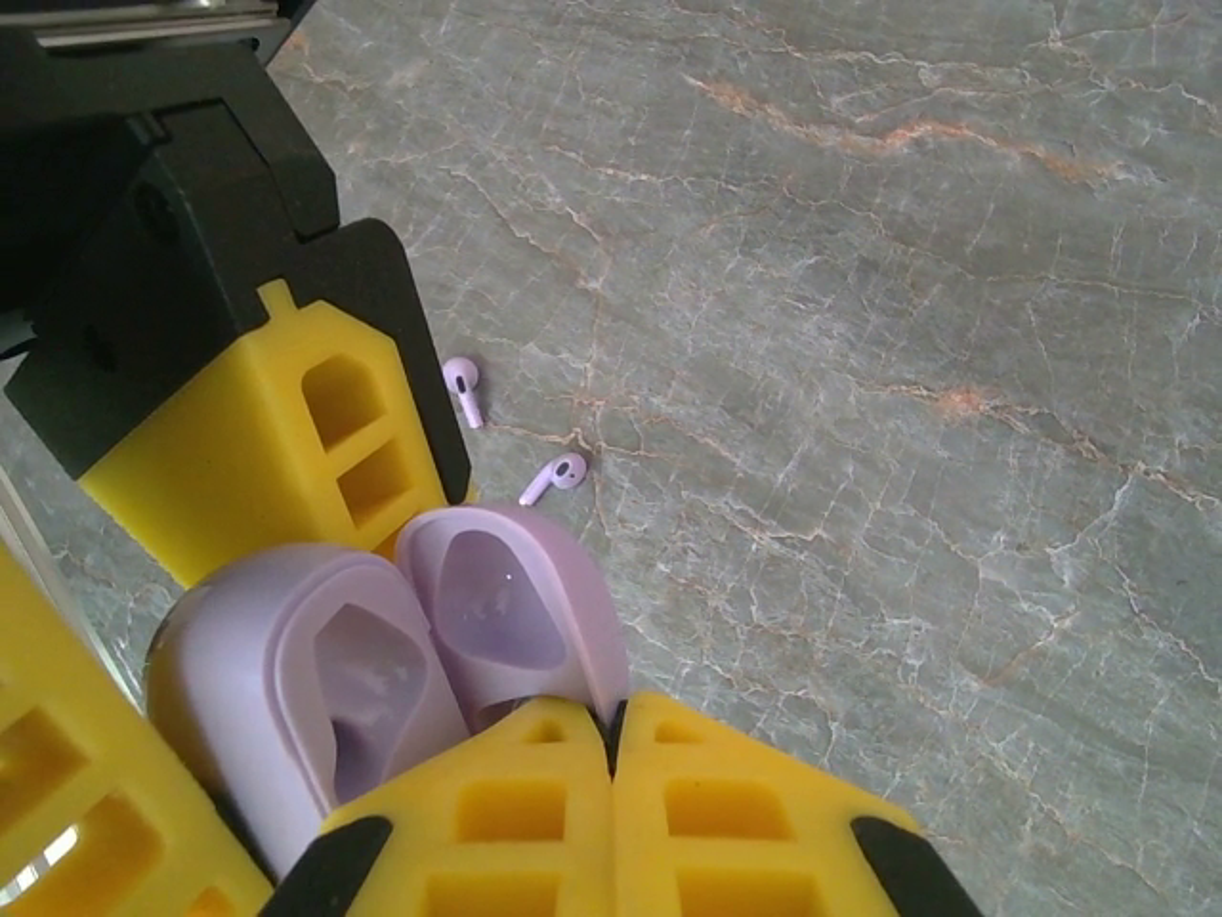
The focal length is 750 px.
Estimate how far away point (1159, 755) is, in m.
0.24
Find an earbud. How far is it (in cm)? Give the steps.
Pixel: (562, 472)
Endpoints: (522, 494), (585, 462)
Apparent size = sqrt((585 - 522)**2 + (494 - 462)**2) = 71 px
Real size ~ 3.0 cm
Depth = focal length * real size / apparent size = 750 * 3.0 / 71 = 31.7 cm
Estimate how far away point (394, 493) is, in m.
0.09
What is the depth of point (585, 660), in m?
0.08
